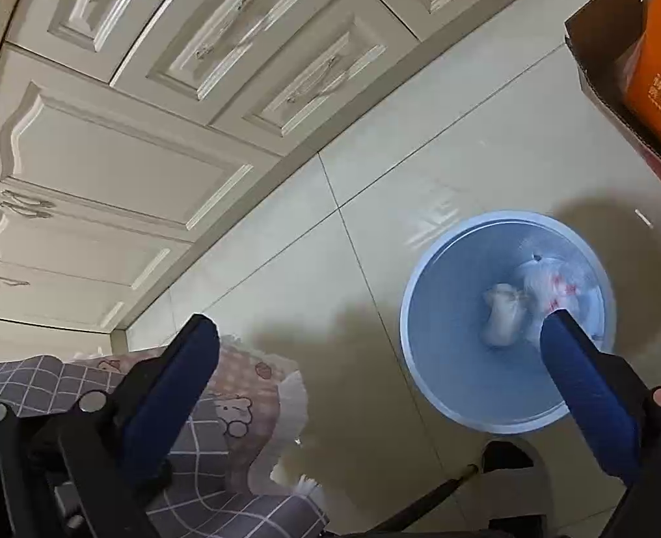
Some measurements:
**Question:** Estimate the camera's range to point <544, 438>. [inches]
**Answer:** The depth is 22.9 inches.

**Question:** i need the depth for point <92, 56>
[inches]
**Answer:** Depth: 20.0 inches.

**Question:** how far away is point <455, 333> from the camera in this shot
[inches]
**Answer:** It's roughly 21.7 inches from the lens.

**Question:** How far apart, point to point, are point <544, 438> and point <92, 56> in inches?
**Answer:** Roughly 39.1 inches.

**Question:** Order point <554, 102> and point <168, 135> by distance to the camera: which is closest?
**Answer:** Point <554, 102>, by the look of it.

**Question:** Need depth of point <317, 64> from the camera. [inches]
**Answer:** Looks like 27.1 inches.

